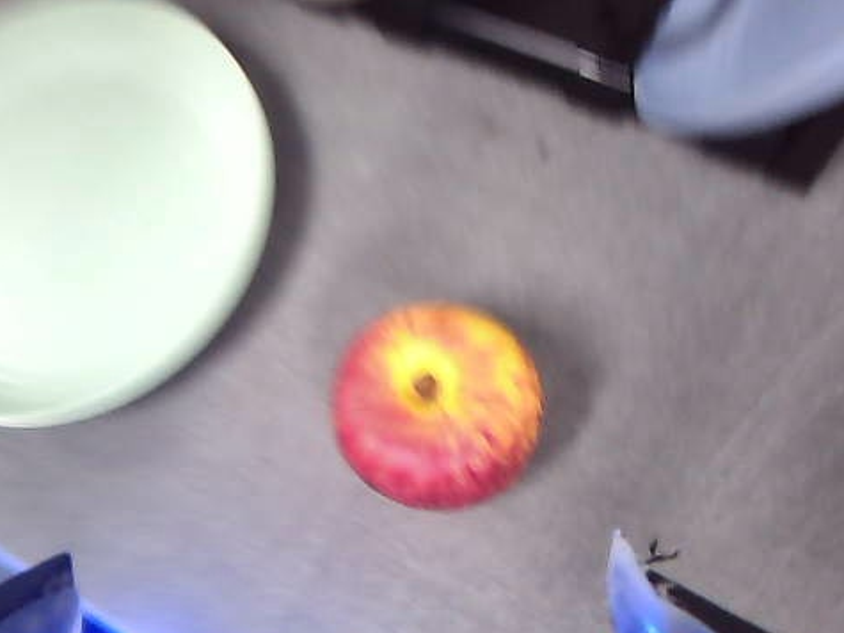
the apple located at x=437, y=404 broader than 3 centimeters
yep
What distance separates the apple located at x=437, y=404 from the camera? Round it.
The apple located at x=437, y=404 sits about 27 centimeters away.
